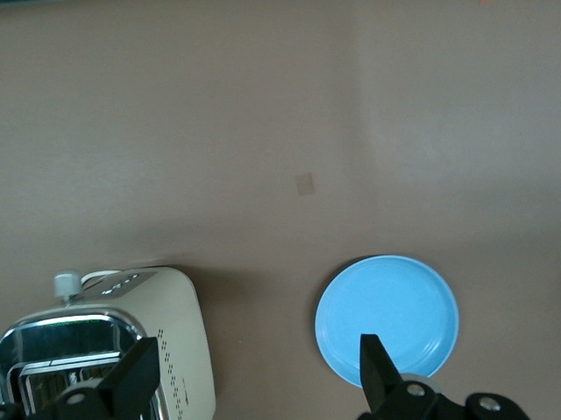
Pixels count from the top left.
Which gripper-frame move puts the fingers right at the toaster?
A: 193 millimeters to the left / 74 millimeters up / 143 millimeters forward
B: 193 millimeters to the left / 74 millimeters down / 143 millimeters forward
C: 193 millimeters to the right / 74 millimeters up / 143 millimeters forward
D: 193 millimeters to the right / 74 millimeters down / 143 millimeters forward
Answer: B
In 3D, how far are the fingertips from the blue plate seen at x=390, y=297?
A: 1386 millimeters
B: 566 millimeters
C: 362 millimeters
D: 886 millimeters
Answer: C
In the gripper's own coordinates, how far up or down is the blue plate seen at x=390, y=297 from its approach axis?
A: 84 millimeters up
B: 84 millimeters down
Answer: B
